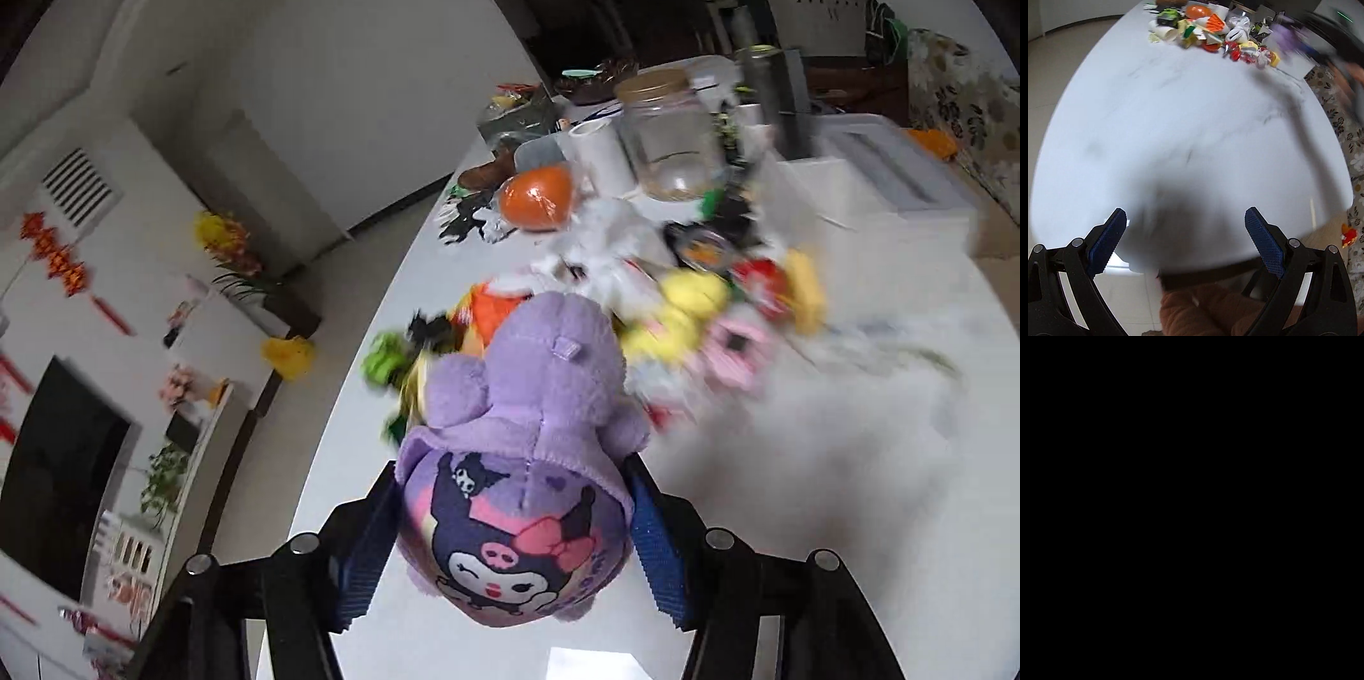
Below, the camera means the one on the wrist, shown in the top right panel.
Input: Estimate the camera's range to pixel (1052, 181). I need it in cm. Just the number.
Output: 12
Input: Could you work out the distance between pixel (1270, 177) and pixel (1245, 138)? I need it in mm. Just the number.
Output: 69
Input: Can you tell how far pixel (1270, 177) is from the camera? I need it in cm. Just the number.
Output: 22
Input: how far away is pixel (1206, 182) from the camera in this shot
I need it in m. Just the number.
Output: 0.18
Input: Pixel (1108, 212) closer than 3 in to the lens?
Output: no
